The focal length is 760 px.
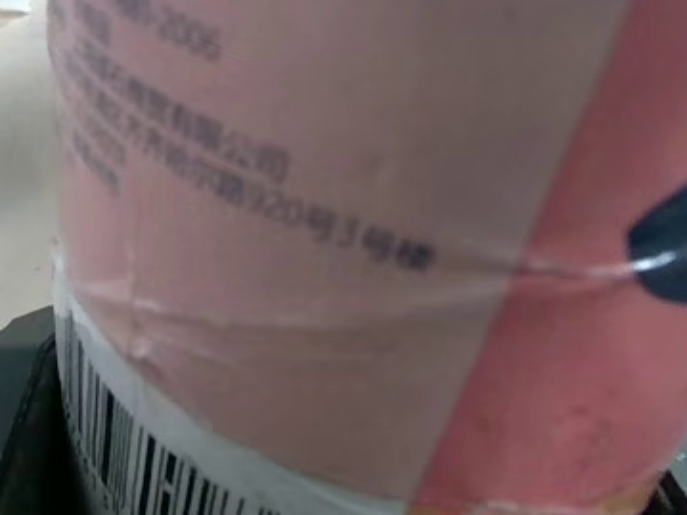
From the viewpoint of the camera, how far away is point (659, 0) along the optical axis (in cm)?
4.3

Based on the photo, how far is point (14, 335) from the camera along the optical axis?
73 millimetres

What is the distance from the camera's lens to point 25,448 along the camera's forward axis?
0.203ft

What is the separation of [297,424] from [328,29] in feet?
0.086

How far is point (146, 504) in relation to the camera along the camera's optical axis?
5.8 cm

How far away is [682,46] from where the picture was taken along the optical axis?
0.045 metres

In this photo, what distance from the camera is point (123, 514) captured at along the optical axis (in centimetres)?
6.1

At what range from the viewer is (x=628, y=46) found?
4.4 cm

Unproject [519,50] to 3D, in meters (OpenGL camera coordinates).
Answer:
(0.010, 0.011, -0.043)

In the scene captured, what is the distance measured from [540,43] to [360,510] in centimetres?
3.3

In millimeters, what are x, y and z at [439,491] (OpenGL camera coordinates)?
(7, -16, -54)

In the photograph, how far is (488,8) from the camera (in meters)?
0.042

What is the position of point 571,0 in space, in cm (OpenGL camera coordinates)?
(1.2, 1.4, -4.2)

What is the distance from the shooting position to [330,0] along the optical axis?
0.138ft
